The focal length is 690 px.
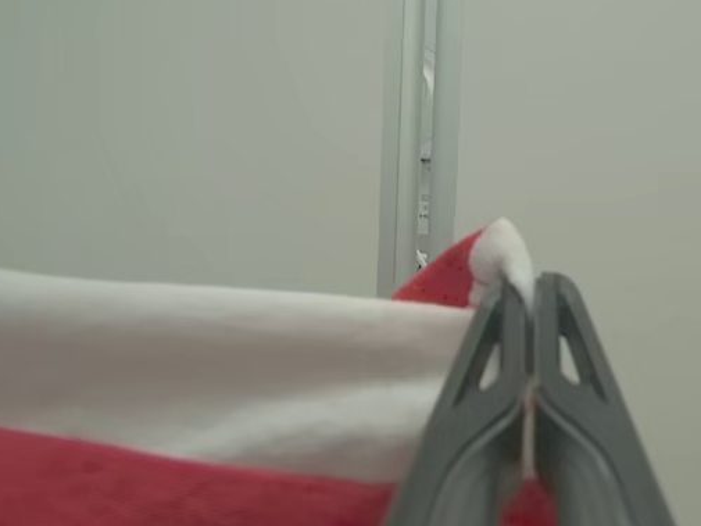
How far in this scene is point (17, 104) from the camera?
3.342 feet

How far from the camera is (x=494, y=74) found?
27.49 inches

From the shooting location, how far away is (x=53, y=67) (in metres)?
0.998

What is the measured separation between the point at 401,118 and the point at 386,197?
86 mm

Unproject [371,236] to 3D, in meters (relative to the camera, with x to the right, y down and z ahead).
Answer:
(0.023, -0.029, 0.744)

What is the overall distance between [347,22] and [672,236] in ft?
1.411

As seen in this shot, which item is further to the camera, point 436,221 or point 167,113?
point 167,113

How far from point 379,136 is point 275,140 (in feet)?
0.424

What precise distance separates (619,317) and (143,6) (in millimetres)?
703

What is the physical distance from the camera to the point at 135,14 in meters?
0.936

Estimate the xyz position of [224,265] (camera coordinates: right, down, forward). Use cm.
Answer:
(-13.6, 0.1, 83.1)

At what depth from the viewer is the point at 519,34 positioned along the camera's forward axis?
0.688m

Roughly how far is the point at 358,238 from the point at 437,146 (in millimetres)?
129

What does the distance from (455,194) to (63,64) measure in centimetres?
57.8

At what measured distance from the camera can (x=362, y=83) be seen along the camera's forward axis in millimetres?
764

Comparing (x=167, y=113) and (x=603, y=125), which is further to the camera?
(x=167, y=113)

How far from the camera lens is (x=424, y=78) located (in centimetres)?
73.9

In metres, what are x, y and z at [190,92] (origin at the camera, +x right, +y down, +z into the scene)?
(-0.184, -0.205, 0.879)

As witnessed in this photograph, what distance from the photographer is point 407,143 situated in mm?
734

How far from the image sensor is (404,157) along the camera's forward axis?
734 millimetres
